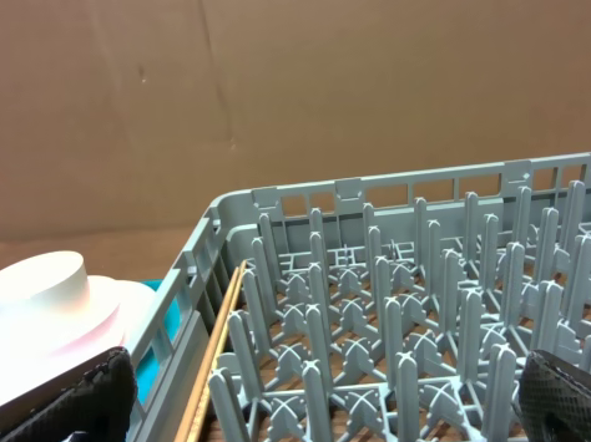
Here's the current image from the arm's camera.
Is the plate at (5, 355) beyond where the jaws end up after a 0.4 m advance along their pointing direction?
No.
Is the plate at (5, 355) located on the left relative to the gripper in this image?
Yes.
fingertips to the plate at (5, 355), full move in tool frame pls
Left: 0.258 m; down: 0.159 m; forward: 0.174 m.
